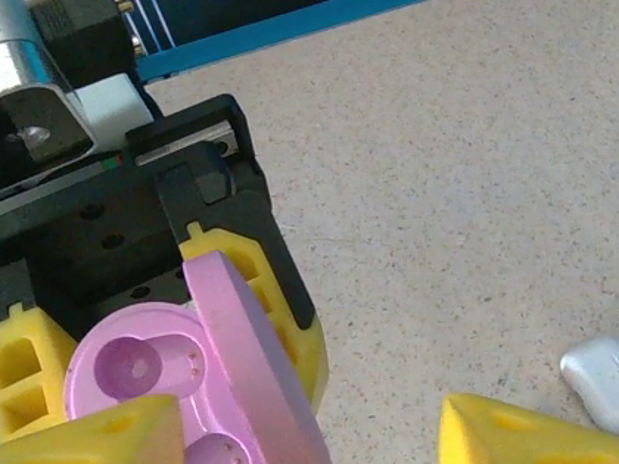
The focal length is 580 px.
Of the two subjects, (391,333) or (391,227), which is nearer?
(391,333)

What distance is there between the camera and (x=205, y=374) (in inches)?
5.40

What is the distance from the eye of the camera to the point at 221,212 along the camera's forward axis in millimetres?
151

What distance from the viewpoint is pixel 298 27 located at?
0.709m

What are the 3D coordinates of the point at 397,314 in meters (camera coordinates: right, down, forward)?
(0.067, 0.063, 0.447)

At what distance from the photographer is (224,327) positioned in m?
0.108

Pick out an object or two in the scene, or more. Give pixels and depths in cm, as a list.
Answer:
- case (212, 402): 13.3 cm

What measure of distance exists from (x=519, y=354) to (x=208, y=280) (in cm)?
35.0

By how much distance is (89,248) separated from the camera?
16.4cm

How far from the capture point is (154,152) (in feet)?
0.541

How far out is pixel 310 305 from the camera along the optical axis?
0.146 meters

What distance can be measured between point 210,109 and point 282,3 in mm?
619

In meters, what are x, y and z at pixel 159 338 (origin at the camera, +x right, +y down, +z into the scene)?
(-0.036, 0.026, 0.140)

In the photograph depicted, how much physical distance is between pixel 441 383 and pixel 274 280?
0.297 metres

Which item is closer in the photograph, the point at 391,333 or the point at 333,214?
the point at 391,333

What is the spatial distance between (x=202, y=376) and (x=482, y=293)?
1.130ft

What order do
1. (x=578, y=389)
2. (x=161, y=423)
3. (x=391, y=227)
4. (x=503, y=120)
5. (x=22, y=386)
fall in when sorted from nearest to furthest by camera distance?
(x=161, y=423), (x=22, y=386), (x=578, y=389), (x=391, y=227), (x=503, y=120)

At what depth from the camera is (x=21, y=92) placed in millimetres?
99
